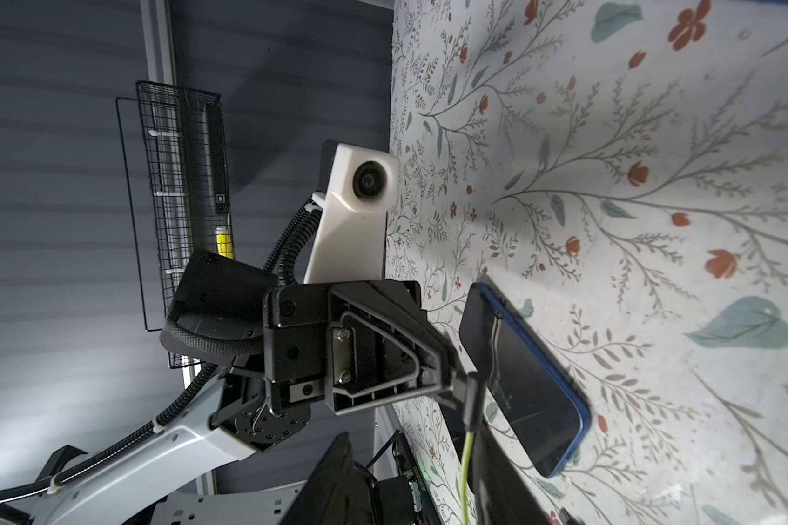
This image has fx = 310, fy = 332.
Distance, please: fingertips to the blue-edged phone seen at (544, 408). Measure in mm. Tell me briefly.
roughly 155 millimetres

